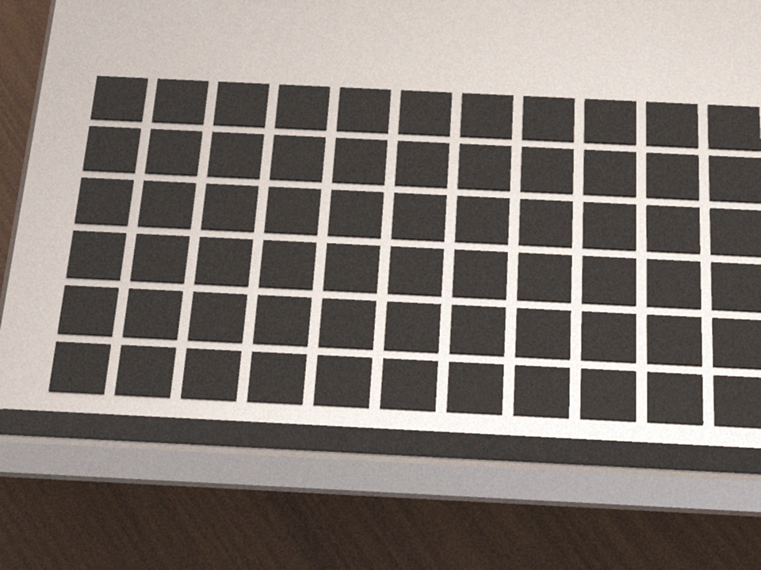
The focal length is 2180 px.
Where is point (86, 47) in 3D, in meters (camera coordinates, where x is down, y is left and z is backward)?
(-0.075, 0.093, -0.686)

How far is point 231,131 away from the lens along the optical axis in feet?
2.195

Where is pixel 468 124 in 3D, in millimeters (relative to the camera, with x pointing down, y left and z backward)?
(-49, -27, -669)

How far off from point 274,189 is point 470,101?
0.223ft

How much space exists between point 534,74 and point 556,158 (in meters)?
0.033

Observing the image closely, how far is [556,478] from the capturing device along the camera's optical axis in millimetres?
432

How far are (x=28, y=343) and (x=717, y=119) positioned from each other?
0.220 metres

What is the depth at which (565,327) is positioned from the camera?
0.633m

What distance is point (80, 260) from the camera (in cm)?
64.5

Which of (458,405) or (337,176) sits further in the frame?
(337,176)

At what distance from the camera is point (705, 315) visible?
0.636 meters

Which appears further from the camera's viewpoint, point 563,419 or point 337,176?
point 337,176

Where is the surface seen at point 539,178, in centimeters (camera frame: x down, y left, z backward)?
(-3.2, -4.8, -65.9)

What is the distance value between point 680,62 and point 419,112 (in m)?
0.084

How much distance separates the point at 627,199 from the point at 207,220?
127mm

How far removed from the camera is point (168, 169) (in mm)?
661

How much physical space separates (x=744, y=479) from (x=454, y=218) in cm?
23.5

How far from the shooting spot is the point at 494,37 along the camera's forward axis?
0.687 metres

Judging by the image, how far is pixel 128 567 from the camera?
609mm

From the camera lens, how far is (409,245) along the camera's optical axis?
648mm
